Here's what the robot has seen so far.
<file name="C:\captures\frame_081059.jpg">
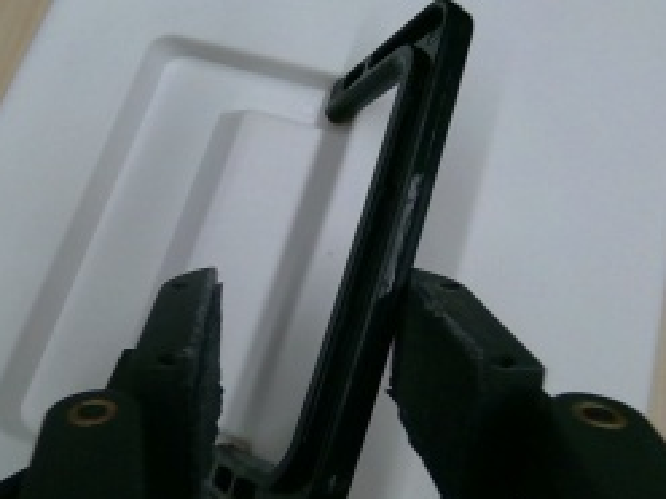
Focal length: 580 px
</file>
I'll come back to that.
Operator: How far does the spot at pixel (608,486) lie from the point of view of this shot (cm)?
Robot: 6.0 centimetres
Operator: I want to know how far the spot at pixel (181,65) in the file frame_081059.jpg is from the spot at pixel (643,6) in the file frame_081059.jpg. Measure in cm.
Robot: 15.9 centimetres
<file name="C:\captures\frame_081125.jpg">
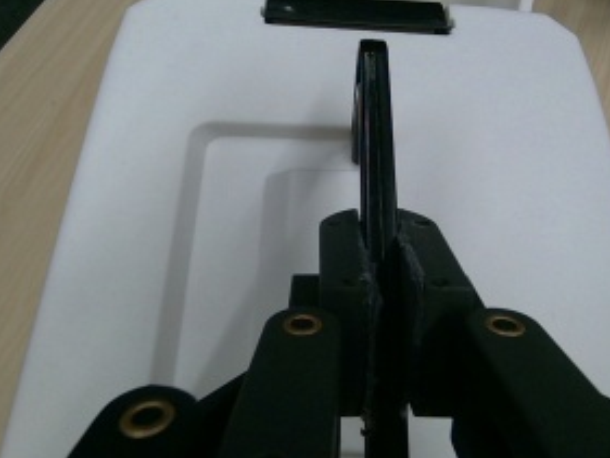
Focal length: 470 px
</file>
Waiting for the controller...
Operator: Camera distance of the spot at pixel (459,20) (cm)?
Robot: 17.8 centimetres
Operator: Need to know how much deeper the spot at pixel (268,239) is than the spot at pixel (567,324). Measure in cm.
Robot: 2.7 centimetres
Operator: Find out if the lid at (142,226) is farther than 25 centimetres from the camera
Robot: No
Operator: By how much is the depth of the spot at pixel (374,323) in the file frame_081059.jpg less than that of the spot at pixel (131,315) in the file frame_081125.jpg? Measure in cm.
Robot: 2.7 centimetres
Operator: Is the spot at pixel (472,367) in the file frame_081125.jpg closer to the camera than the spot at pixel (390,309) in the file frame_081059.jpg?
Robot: Yes
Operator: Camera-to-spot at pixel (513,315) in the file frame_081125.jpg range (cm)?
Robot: 7.1 centimetres
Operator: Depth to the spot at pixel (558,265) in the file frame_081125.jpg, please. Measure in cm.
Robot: 13.3 centimetres
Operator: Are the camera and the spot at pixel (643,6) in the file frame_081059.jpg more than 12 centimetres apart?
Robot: Yes
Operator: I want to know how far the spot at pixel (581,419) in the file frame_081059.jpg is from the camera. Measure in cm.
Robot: 7.2 centimetres
